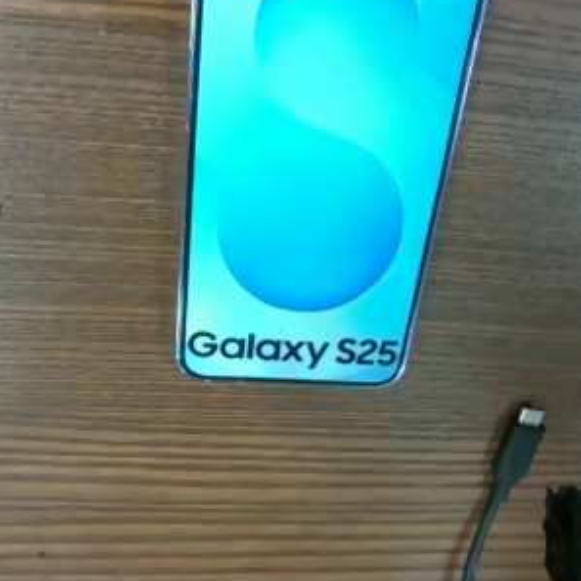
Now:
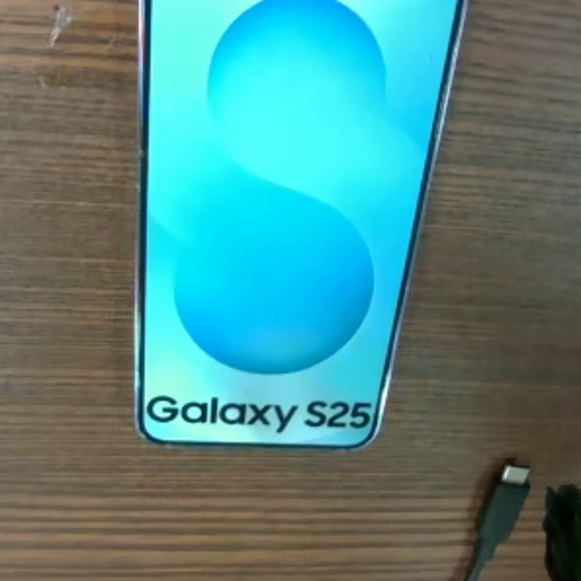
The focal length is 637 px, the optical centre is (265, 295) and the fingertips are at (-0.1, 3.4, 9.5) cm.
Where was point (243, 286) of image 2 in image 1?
[282, 226]
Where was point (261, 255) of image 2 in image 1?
[300, 196]
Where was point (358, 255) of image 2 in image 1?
[390, 197]
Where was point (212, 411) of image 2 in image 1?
[249, 347]
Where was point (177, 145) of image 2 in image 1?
[225, 89]
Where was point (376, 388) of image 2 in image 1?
[403, 326]
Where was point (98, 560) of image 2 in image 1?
[137, 495]
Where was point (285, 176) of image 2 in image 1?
[325, 121]
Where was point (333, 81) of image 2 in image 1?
[371, 30]
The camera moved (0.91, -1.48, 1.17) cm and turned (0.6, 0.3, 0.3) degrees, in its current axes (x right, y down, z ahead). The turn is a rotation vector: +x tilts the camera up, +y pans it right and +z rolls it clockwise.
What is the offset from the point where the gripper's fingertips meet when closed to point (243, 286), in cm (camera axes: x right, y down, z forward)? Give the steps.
In image 1: (282, 226)
Lens distortion: small
With the camera's turn undone = (282, 226) rotated by (-0.6, -0.3, -0.3) degrees = (278, 233)
Disparity in y = 233 − 286 = -53 px
Pixels from centre = 233 − 295 = -62 px
Depth = (focal length × move down − pixels from centre × move ahead) ÷ disparity = (637 × (-1.48) − (-62) × 1.17) ÷ (-53) = (-942.76 − (-72.54)) ÷ (-53) = -870.22 ÷ (-53) = 16.4 cm
Right of the camera = (x − centre x) × depth ÷ focal length = (243 − 265) × 16.4 ÷ 637 = -0.6 cm
Down from the camera = (y − centre y) × depth ÷ focal length = (286 − 295) × 16.4 ÷ 637 = -0.2 cm
Offset = (right, down, depth) − fingertips = (-0.6, -0.2, 16.4) − (-0.1, 3.4, 9.5) = (-0.5, -3.6, 6.9) cm
Between the fingers? no
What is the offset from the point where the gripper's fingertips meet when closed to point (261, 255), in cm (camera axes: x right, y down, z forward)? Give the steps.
In image 1: (300, 196)
Lens distortion: small
With the camera's turn undone = (300, 196) rotated by (-0.6, -0.3, -0.3) degrees = (296, 203)
Disparity in y = 203 − 255 = -52 px
Pixels from centre = 203 − 295 = -92 px
Depth = (focal length × move down − pixels from centre × move ahead) ÷ disparity = (637 × (-1.48) − (-92) × 1.17) ÷ (-52) = (-942.76 − (-107.64)) ÷ (-52) = -835.12 ÷ (-52) = 16.1 cm
Right of the camera = (x − centre x) × depth ÷ focal length = (261 − 265) × 16.1 ÷ 637 = -0.1 cm
Down from the camera = (y − centre y) × depth ÷ focal length = (255 − 295) × 16.1 ÷ 637 = -1.0 cm
Offset = (right, down, depth) − fingertips = (-0.1, -1.0, 16.1) − (-0.1, 3.4, 9.5) = (0.0, -4.4, 6.6) cm
Between the fingers? no
